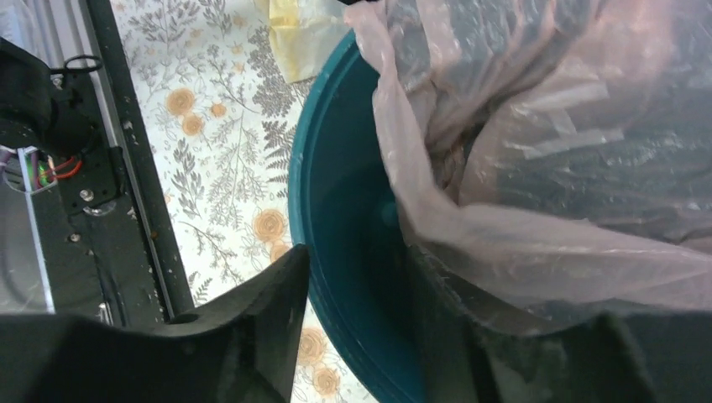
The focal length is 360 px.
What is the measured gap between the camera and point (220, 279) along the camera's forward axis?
1.406ft

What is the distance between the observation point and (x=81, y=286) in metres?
0.430

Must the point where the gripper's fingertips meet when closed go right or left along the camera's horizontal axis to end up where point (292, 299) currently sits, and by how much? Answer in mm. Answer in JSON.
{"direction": "left", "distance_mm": 20}

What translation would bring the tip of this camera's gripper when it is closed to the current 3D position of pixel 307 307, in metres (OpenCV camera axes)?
(-0.058, 0.098, 0.266)

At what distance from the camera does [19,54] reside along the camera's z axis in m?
0.361

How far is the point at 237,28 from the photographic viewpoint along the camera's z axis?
50.8cm

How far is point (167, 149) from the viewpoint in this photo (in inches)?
18.54

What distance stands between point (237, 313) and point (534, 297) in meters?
0.130

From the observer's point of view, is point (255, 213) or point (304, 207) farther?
point (255, 213)

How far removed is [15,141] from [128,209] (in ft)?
0.417

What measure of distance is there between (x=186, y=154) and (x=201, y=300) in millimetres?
187

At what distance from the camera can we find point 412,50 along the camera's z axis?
164 mm

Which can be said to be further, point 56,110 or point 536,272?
point 56,110

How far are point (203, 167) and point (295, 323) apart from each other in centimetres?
39.6

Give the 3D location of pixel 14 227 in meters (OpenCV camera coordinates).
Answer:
(-0.438, 0.027, 0.456)

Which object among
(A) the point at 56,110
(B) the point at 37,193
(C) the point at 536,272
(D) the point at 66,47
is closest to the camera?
(C) the point at 536,272

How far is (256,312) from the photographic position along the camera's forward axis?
0.078 m

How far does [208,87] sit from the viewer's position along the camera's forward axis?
48.9 centimetres

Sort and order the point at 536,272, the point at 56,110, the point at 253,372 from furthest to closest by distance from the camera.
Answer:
the point at 56,110
the point at 536,272
the point at 253,372

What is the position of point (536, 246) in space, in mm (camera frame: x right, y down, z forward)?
(74, 17, 152)

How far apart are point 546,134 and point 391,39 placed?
0.310 feet

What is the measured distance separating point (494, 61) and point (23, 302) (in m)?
0.566

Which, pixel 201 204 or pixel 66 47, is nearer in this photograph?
pixel 201 204

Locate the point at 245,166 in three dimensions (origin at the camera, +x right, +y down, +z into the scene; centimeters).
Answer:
(-14.4, -4.9, 45.9)

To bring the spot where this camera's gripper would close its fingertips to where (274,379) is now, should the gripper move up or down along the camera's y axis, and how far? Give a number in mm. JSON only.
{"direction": "down", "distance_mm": 26}

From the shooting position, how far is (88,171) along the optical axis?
0.460m

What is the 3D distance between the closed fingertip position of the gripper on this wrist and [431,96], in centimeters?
8.2
